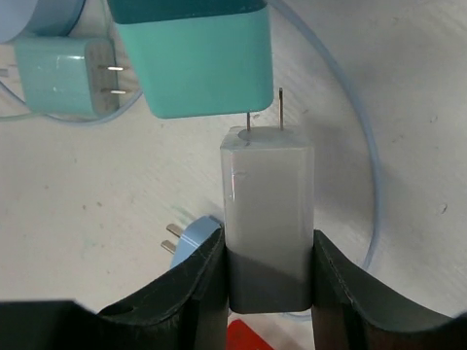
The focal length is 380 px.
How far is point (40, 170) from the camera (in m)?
0.273
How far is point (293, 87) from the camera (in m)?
0.187
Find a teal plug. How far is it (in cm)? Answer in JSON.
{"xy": [190, 14], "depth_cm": 10.3}
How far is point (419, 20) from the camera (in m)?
0.159
